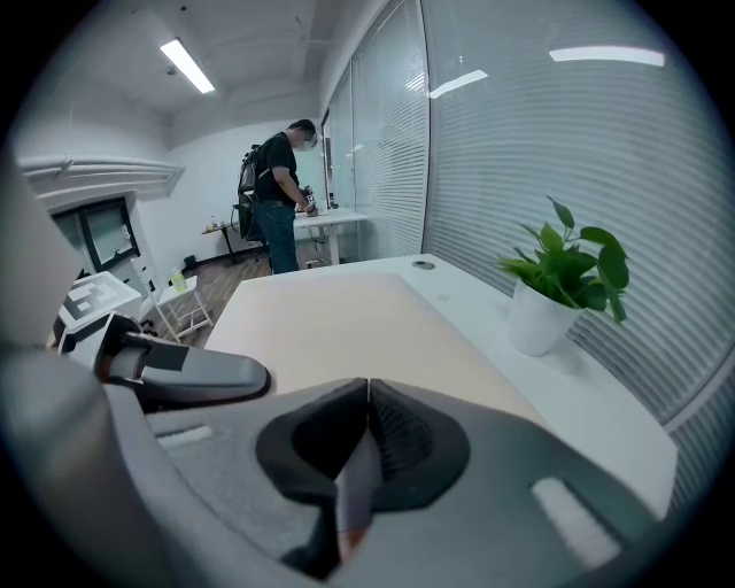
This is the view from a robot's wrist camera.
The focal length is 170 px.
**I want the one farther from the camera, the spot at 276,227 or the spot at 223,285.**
The spot at 223,285

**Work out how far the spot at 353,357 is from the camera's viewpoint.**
0.7 feet

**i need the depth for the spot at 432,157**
2.0 feet

